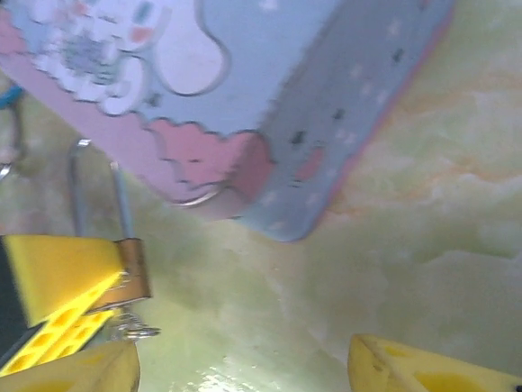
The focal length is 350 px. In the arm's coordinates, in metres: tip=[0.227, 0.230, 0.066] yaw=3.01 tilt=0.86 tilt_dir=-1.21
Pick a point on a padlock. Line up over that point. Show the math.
Padlock: pixel (132, 268)
Going straight down, the gripper lands at: (310, 342)
Error right in the image: about -0.058 m
Error up in the image: about 0.030 m
Image right, in the arm's axes = (cos(yaw), sin(yaw)) = (cos(3.01), sin(3.01)) = (-0.991, 0.131)
Image up, in the arm's axes = (-sin(yaw), cos(yaw)) = (-0.131, -0.991)
Move = error right * image right + error up * image up = -0.058 * (-0.991, 0.131) + 0.030 * (-0.131, -0.991) = (0.054, -0.037) m
New position = tip + move = (0.227, 0.230) + (0.054, -0.037) = (0.281, 0.193) m
Distance to move = sqrt(0.054^2 + (-0.037)^2) = 0.065 m
Lined up already (within 0.02 m)? 0.065 >= 0.02, so no
